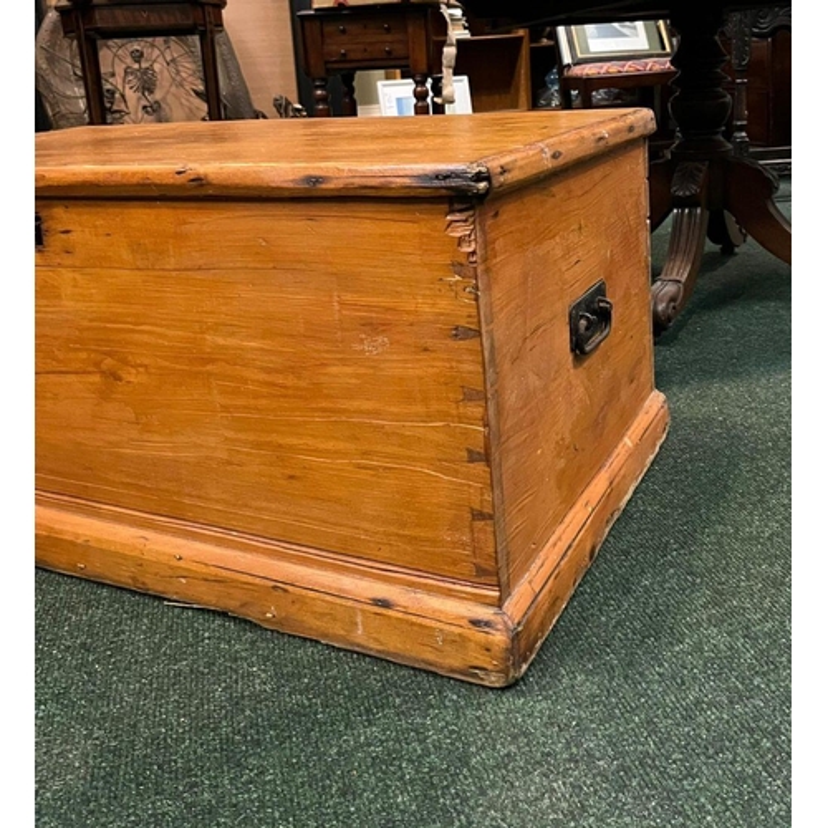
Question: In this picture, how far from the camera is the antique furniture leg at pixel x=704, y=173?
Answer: About 9 ft

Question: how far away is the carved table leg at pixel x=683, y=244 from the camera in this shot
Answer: About 9 ft

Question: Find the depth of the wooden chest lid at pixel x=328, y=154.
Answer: About 6 ft

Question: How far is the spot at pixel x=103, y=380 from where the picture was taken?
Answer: About 6 ft

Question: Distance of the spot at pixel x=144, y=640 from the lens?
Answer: About 6 ft

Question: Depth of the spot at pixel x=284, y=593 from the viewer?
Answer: About 6 ft

